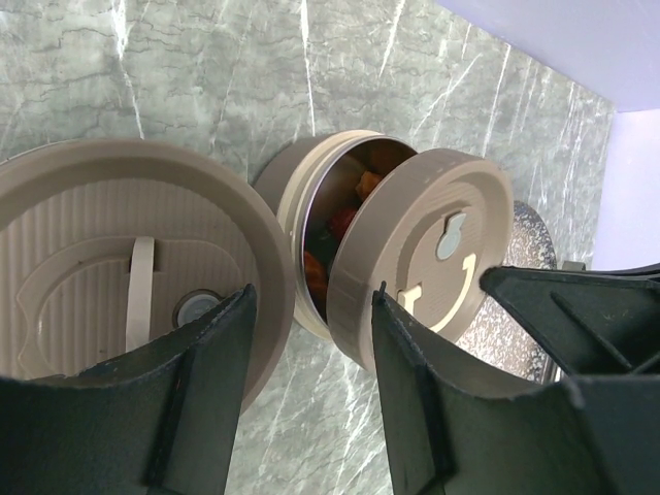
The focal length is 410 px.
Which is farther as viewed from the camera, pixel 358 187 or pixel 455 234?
pixel 358 187

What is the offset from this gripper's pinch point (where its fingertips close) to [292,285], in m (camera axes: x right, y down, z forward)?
(-0.009, -0.004, 0.013)

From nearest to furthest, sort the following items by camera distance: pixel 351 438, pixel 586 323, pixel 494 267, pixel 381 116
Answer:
pixel 586 323 < pixel 494 267 < pixel 381 116 < pixel 351 438

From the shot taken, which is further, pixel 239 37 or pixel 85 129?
pixel 239 37

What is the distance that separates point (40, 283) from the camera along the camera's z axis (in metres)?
0.114

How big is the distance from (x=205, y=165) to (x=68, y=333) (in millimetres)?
66

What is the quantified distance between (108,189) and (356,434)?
0.863 feet

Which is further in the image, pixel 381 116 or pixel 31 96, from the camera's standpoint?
pixel 381 116

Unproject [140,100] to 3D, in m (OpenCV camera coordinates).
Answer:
(-0.084, -0.067, 0.179)

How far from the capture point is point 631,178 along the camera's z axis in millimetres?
612

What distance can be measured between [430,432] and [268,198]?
0.498 ft

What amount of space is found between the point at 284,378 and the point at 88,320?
6.07 inches

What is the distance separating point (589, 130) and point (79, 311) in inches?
24.19

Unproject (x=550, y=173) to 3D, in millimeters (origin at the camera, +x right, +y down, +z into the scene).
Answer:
(259, -89, 469)

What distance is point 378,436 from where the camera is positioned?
1.078ft

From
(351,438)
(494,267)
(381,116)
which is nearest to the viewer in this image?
(494,267)

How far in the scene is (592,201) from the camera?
22.69 inches

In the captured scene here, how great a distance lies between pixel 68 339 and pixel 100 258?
0.085 ft

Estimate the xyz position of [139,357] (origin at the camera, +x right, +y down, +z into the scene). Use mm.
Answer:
(-39, 22, 83)

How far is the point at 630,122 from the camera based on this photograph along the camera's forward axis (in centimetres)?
61.0

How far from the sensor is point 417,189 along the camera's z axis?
0.156 meters

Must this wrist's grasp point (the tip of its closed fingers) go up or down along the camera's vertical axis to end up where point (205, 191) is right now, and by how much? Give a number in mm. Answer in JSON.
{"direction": "up", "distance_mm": 38}

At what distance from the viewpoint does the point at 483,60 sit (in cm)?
34.7

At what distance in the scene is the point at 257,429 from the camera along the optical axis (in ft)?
0.814

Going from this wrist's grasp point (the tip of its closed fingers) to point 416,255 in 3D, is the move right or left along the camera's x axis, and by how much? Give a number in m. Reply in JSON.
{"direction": "right", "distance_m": 0.044}

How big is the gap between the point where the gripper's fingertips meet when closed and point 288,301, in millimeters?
17

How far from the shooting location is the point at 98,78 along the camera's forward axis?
0.168m
